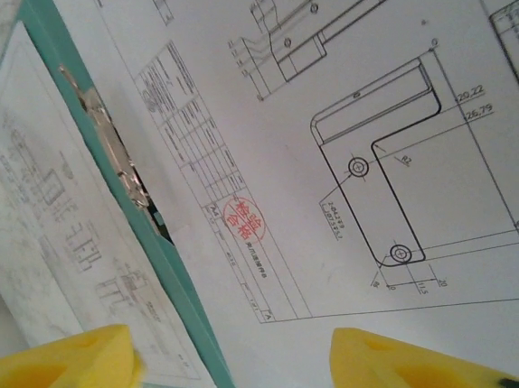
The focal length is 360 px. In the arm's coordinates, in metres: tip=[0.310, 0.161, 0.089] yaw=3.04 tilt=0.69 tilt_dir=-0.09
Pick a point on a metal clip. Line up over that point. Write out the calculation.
Metal clip: pixel (113, 141)
Going straight down, the gripper lands at: (348, 236)
Error right in the picture ≈ -0.130 m
Error up in the picture ≈ 0.022 m
Picture right, in the arm's axes = (cos(yaw), sin(yaw)) = (cos(3.04), sin(3.04)) = (-0.995, 0.101)
Picture up, in the arm's axes = (-sin(yaw), cos(yaw)) = (-0.101, -0.995)
Move = error right × picture right + error up × picture up = -0.130 × (-0.995, 0.101) + 0.022 × (-0.101, -0.995) = (0.127, -0.035) m
New position = tip + move = (0.310, 0.161) + (0.127, -0.035) = (0.437, 0.126) m
Length of the move = √(0.127² + (-0.035)²) = 0.132 m
Lined up before moving (within 0.02 m)? 0.132 ≥ 0.02, so no
